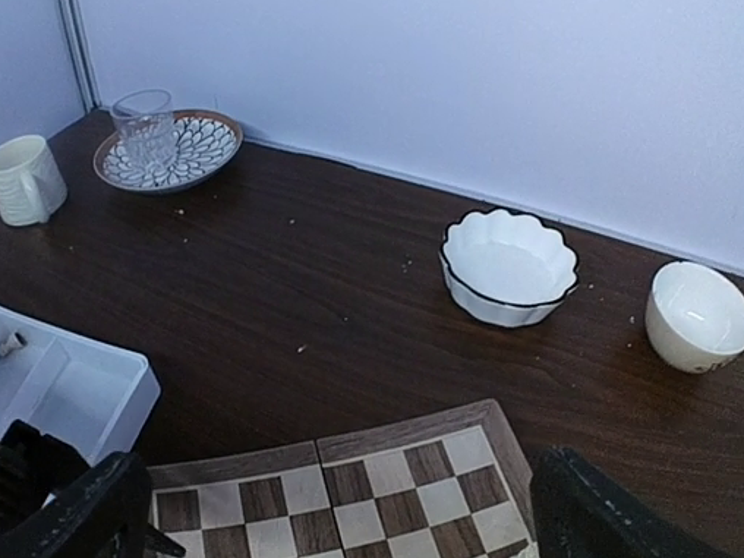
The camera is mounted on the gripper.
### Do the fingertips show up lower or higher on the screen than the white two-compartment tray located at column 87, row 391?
lower

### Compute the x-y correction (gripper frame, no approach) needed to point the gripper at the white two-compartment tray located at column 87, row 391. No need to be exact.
left: 217mm / down: 202mm

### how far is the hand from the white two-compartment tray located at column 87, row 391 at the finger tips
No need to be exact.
approx. 372mm

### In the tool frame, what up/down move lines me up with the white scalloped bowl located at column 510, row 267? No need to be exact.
down: 155mm

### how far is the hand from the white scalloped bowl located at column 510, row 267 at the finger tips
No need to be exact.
approx. 441mm

